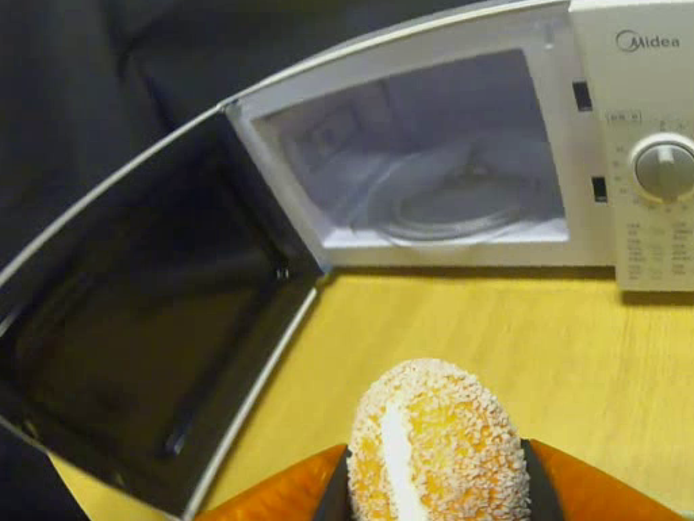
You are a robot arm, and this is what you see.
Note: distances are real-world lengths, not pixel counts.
The vector from the point at x=310, y=508 to the point at x=267, y=398 has a length of 28 cm.
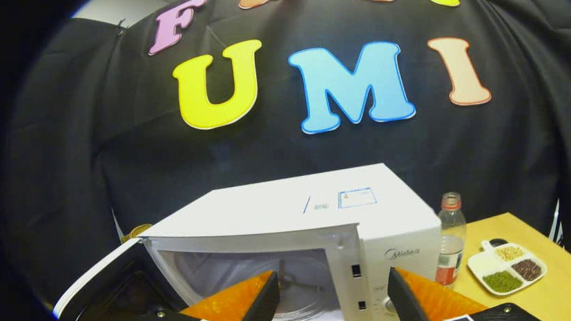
The vector from the point at x=458, y=251 to the point at x=380, y=301 has a length of 18 cm.
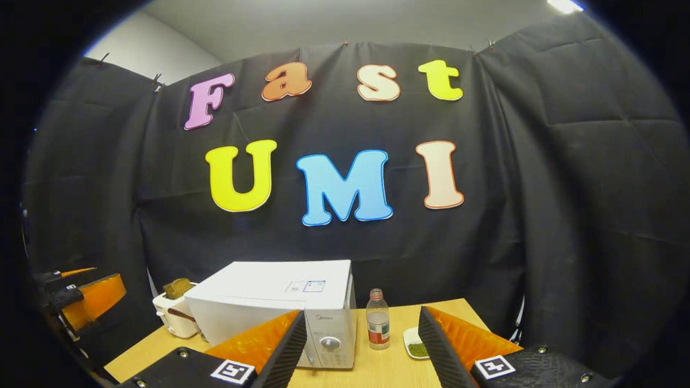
The vector from the point at x=347, y=328 to the point at x=473, y=183 has a length of 77 cm.
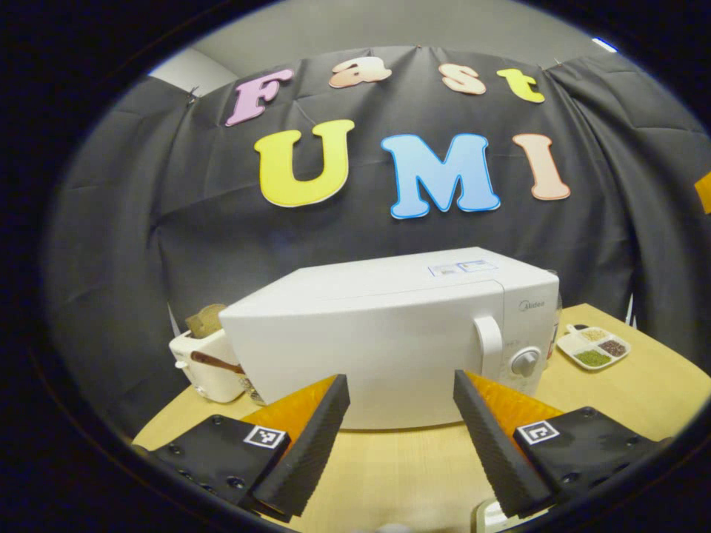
The vector from the point at x=326, y=280 to the point at x=333, y=291 has a length of 8 cm.
